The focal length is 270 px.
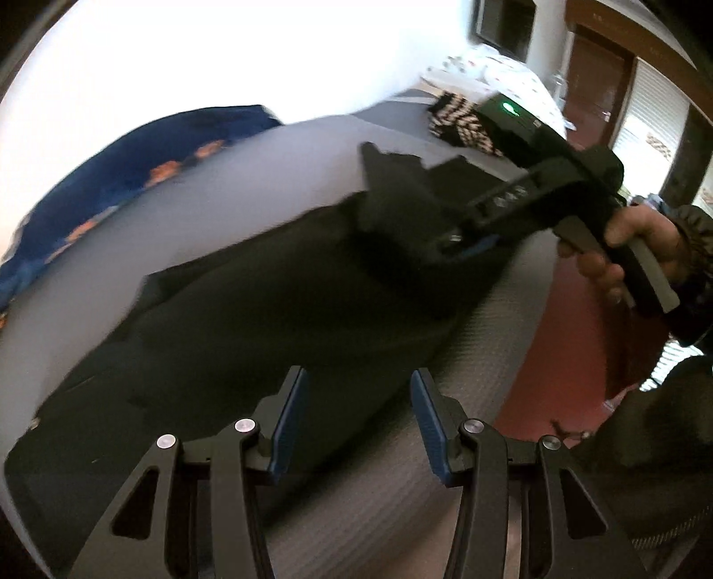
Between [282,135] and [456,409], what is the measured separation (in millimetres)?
574

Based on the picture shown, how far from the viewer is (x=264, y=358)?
0.199 meters

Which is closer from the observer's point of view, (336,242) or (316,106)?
(336,242)

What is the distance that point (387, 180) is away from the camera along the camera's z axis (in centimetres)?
31.1

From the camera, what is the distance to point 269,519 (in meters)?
0.129

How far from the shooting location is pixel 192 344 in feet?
0.646

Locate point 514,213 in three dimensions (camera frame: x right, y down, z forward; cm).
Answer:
(9.5, -5.1, 13.7)

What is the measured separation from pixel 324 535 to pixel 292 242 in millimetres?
252

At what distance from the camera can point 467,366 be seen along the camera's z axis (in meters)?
0.207

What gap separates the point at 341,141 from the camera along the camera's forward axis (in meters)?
0.470

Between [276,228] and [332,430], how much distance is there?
0.221 meters

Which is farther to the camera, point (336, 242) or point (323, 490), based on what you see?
point (336, 242)

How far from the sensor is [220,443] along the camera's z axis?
0.067 meters

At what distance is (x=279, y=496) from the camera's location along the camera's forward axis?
0.141 meters

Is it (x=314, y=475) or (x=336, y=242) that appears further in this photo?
(x=336, y=242)

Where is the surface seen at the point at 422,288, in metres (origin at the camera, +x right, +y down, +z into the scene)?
(0.062, -0.010, 0.244)

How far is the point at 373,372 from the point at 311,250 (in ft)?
0.420

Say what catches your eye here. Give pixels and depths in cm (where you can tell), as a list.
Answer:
- blue floral cushion (112, 174)
- grey mesh mattress (276, 169)
- zebra-striped cloth (464, 125): 58.8 cm
